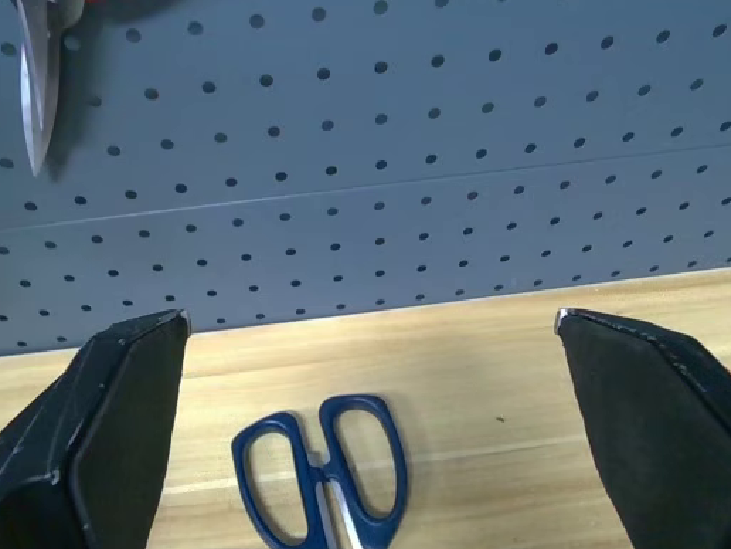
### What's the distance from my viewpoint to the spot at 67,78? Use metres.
It's about 0.211 meters away.

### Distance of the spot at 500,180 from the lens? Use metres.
It's roughly 0.288 meters from the lens.

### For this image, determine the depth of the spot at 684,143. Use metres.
0.285 meters, roughly.

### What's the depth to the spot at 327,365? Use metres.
The spot at 327,365 sits about 0.314 meters away.

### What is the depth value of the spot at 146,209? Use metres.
Estimated at 0.264 meters.

